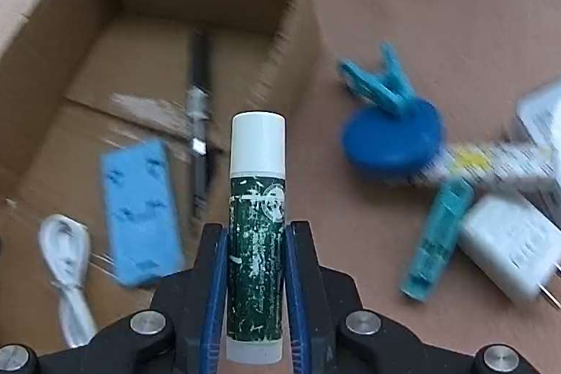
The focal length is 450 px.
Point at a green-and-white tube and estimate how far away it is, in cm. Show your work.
Pixel: (256, 233)
Opposite edges: (229, 237), (282, 238)
Size in the image = sqrt((282 - 229)^2 + (238 - 237)^2) = 53 px
Actual size ≈ 1.4 cm
Distance from the camera = focal length * actual size / size in the image = 450 * 1.4 / 53 = 11.9 cm
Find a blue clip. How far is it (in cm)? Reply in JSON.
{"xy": [380, 77], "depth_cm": 22.1}
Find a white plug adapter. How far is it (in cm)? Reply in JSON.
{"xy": [518, 244], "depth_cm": 16.4}
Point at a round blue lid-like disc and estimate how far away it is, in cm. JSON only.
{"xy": [391, 139], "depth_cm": 20.4}
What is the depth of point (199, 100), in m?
0.242
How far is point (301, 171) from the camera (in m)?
0.230
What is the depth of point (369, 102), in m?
0.237
